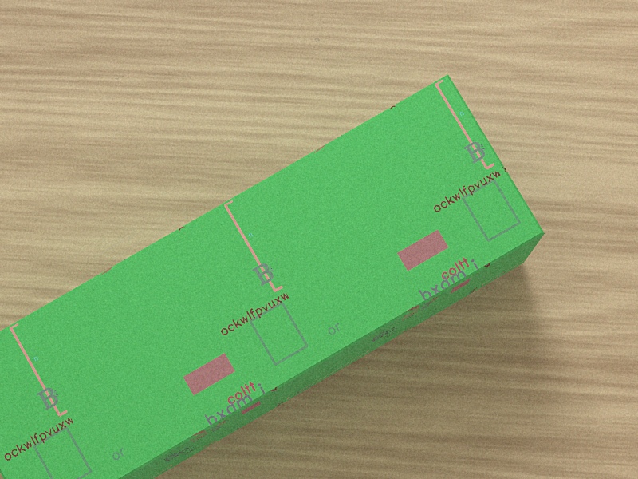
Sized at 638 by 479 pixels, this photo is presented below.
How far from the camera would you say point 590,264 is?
71.2cm

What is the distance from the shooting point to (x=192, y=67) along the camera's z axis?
72.5 centimetres

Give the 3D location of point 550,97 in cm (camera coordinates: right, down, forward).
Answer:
(8.7, -5.3, 72.2)

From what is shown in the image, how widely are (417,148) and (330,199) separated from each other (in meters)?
0.034

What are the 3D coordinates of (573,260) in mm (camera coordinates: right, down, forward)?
(95, 8, 713)

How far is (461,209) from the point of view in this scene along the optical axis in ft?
2.104

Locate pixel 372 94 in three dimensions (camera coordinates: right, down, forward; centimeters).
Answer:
(2.0, -5.5, 72.3)

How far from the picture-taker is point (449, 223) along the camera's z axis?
641 mm

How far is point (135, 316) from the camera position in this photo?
63.7 centimetres

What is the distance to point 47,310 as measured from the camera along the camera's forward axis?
637 millimetres

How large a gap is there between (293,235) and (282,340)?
35 millimetres

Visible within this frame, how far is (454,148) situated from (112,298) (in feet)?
0.411

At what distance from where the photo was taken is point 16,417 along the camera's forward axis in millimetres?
632

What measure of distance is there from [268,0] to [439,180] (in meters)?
0.126

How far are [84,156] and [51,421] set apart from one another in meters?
0.127

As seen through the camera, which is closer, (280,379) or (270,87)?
(280,379)

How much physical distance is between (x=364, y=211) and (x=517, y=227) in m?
0.052

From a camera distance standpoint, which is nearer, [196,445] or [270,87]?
[196,445]

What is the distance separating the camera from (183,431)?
0.631 meters

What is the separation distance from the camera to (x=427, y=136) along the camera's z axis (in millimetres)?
645

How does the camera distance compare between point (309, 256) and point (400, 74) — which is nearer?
point (309, 256)
